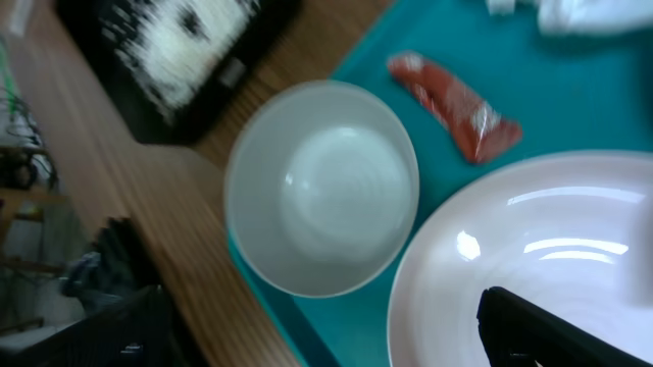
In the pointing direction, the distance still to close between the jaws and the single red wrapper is 122 mm.
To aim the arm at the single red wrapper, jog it 76 mm to the right and 31 mm up.
